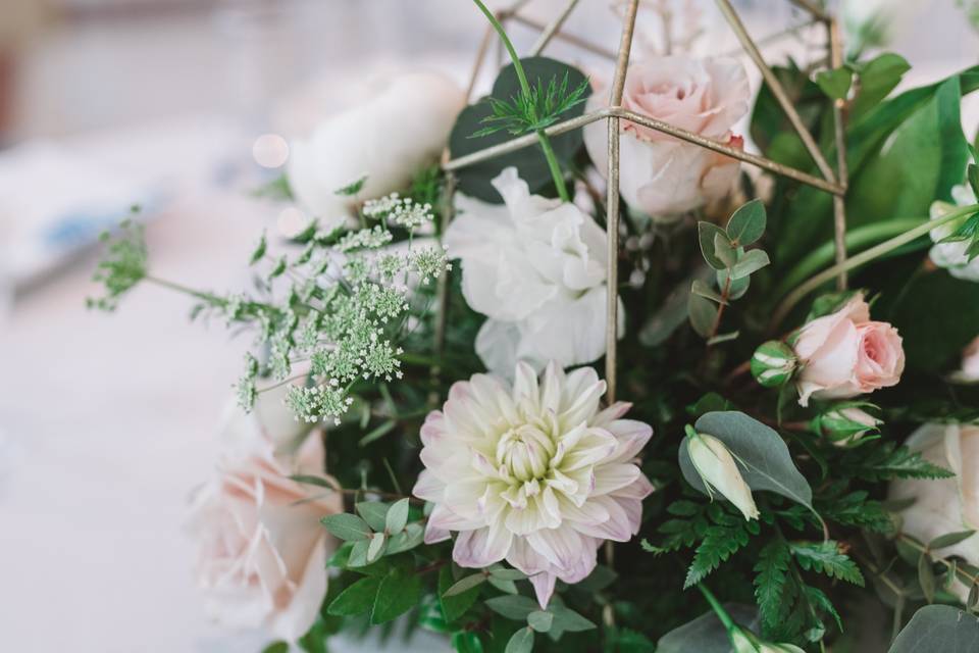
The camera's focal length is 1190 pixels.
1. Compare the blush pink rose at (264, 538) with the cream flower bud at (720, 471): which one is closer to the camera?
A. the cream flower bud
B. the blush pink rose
A
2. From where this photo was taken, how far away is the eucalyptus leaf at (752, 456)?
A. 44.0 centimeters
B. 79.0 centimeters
A
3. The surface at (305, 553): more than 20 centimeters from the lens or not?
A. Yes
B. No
A
